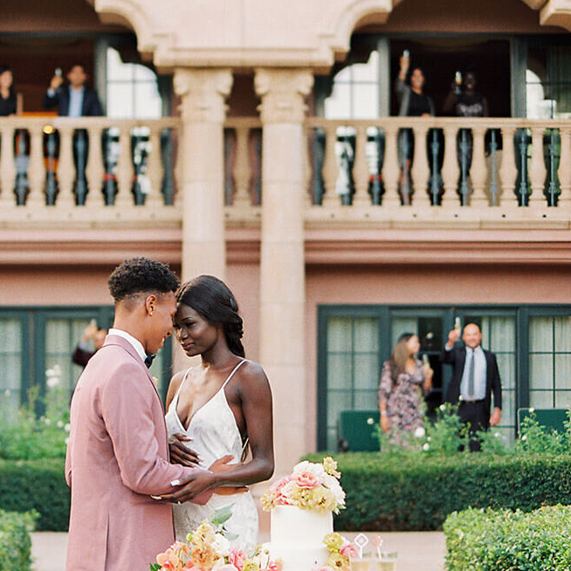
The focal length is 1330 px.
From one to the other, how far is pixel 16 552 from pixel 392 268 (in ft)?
27.5

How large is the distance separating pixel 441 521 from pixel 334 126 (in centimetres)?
554

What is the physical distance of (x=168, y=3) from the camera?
53.2 feet

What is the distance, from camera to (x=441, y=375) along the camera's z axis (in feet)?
58.0

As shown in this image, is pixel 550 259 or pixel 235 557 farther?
pixel 550 259

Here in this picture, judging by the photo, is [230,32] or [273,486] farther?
[230,32]

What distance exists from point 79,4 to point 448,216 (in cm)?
580

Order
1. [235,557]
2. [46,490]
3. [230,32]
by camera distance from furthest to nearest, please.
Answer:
[230,32] > [46,490] > [235,557]

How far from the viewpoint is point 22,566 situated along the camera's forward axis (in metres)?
10.9

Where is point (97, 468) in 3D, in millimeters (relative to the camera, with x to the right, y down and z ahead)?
(-695, 676, 4861)

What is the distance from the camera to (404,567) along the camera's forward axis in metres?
11.7

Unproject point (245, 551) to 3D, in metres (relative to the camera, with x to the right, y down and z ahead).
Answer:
(-0.14, 0.95, 4.68)

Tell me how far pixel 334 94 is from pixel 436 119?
178 centimetres

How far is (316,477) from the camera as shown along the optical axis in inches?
190

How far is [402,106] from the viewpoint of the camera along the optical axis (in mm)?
17856

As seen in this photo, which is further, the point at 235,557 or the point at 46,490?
the point at 46,490

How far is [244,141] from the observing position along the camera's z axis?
17.0 m

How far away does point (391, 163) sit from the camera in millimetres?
17019

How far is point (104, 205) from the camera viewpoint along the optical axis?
16.8m

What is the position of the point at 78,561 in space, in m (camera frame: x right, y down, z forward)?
(-0.76, 1.02, 4.82)

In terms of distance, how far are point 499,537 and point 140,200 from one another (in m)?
8.64

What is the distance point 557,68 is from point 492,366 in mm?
4681

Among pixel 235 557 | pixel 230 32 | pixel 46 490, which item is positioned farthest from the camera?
pixel 230 32
